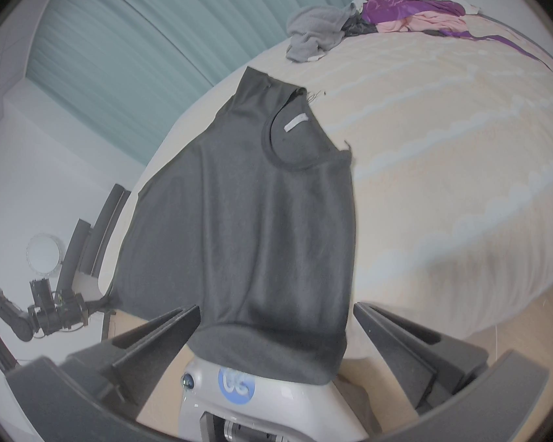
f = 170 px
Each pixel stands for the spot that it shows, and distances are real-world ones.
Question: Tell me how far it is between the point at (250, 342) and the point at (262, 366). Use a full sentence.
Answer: The distance of the point at (250, 342) from the point at (262, 366) is about 0.8 in.

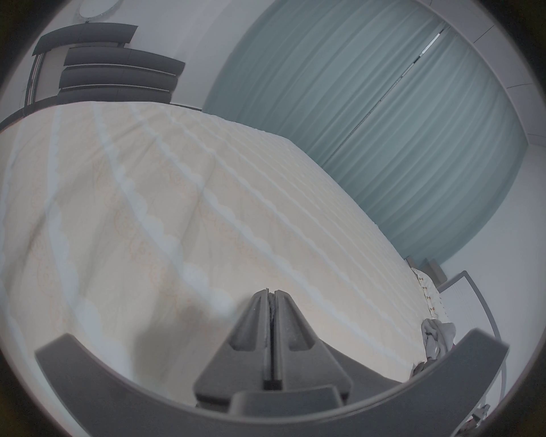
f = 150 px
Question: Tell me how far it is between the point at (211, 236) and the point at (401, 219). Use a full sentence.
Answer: The distance of the point at (211, 236) from the point at (401, 219) is about 63.1 in.

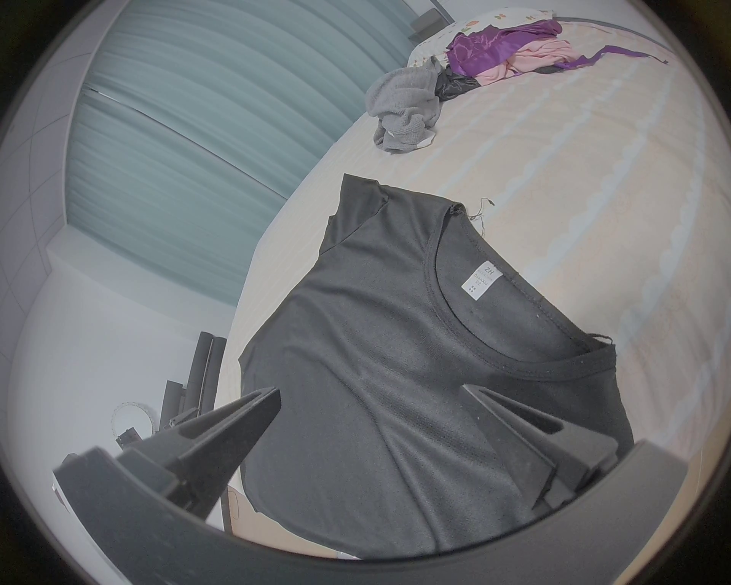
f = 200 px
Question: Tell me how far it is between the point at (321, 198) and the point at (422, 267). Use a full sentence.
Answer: The distance of the point at (321, 198) from the point at (422, 267) is about 20.0 in.

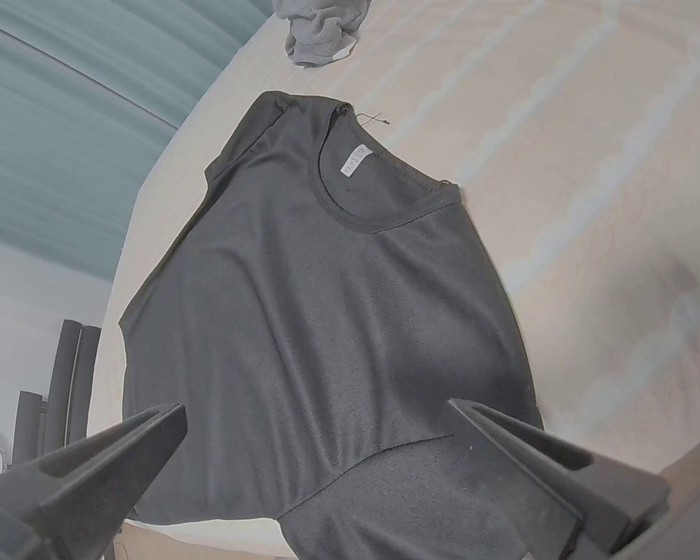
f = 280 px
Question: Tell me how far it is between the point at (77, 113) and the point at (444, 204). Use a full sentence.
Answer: The distance of the point at (77, 113) from the point at (444, 204) is about 76.0 in.

